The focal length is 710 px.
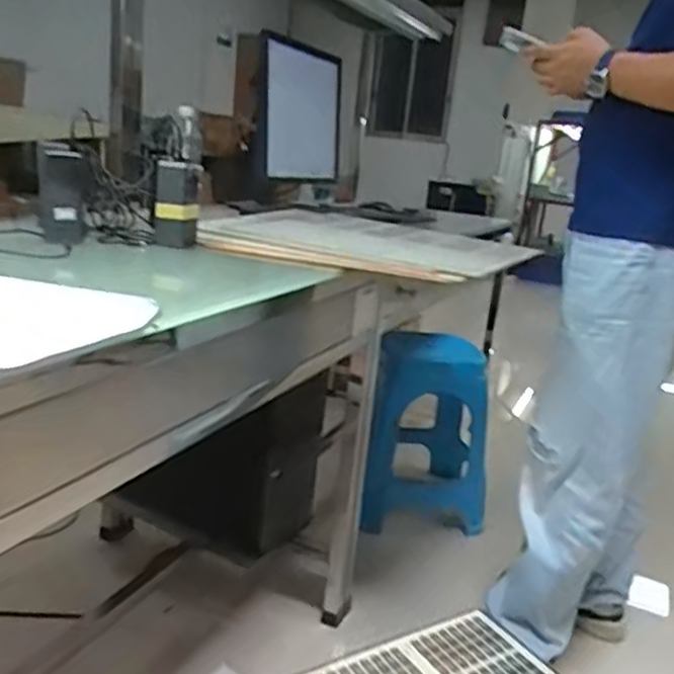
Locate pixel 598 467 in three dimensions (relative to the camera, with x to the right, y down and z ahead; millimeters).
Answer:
(440, 219, 1189)

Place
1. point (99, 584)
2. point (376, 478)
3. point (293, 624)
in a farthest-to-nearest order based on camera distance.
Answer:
point (376, 478)
point (99, 584)
point (293, 624)

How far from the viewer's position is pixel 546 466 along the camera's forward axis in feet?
4.011

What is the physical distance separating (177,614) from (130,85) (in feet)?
3.534

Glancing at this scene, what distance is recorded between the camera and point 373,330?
1.326 metres

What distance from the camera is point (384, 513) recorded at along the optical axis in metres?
1.819

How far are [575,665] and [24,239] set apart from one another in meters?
2.027

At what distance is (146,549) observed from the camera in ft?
5.402

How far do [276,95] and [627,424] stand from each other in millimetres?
1091

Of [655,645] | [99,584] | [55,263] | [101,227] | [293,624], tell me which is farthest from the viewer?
[655,645]

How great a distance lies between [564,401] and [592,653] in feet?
4.518

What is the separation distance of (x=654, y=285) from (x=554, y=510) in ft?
1.367

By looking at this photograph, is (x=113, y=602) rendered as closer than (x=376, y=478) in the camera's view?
Yes

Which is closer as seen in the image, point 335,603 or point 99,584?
point 335,603

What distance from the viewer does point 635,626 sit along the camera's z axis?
216.7cm

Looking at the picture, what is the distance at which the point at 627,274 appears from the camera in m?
1.138

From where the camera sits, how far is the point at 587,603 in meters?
1.457

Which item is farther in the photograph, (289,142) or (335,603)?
(289,142)

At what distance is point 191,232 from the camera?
114.2 cm

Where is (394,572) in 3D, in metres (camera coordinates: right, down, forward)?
(0.147, 0.607, 1.823)

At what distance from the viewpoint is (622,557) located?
1425mm

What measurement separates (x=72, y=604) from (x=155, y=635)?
0.889 feet

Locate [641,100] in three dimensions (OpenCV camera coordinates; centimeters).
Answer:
(49.5, -38.5, 115.1)
